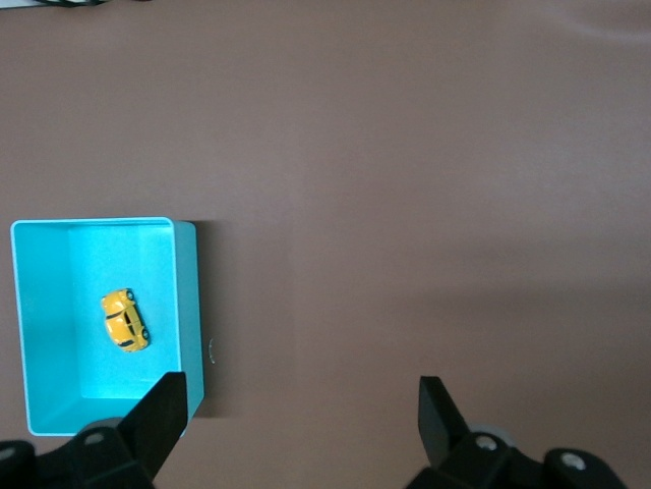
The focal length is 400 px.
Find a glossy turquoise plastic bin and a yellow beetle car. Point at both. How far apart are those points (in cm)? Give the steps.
Glossy turquoise plastic bin: at (82, 381), depth: about 68.0 cm
Yellow beetle car: at (127, 331), depth: about 63.0 cm
Gap in the image plane: about 14.3 cm
Depth gap = 68.0 - 63.0 = 5.0 cm
Total distance = sqrt(gap in the image plane^2 + depth gap^2) = sqrt(14.3^2 + 5.0^2) = 15.1 cm
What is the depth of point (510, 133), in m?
0.603
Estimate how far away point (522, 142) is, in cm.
60.3
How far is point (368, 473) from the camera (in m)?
0.661
